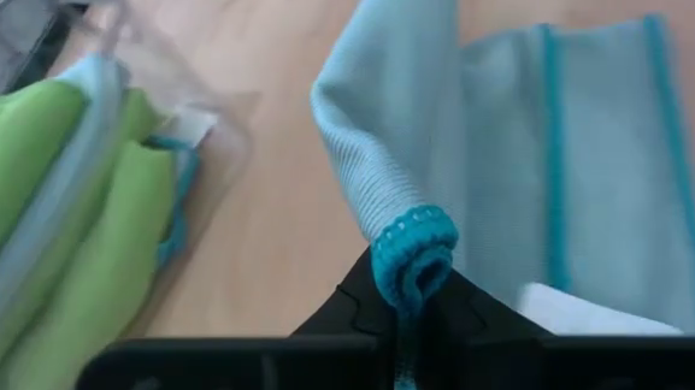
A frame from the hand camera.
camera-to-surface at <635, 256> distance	14.1 centimeters
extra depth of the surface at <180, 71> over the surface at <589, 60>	15.1 centimeters
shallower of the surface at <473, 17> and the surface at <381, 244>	the surface at <381, 244>
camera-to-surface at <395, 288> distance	7.6 centimeters
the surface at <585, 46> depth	18.1 centimeters
